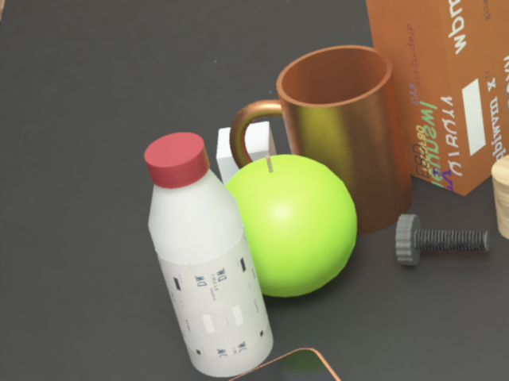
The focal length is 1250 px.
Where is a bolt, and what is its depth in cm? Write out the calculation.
Pixel: (433, 240)
Edge pixels: (396, 239), (488, 239)
Apparent size = 488 - 396 = 92 px
True size ≈ 5.1 cm
Distance = focal length * true size / apparent size = 1250 * 5.1 / 92 = 69.3 cm
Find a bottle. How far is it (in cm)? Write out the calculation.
Pixel: (205, 259)
Edge pixels: (160, 266), (248, 242)
Apparent size = sqrt((248 - 160)^2 + (266 - 242)^2) = 91 px
True size ≈ 4.6 cm
Distance = focal length * true size / apparent size = 1250 * 4.6 / 91 = 63.2 cm
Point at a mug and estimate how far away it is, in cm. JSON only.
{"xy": [342, 128], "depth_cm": 70.2}
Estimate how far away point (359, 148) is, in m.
0.710
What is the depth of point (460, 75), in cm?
71.3
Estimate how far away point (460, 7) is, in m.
0.694
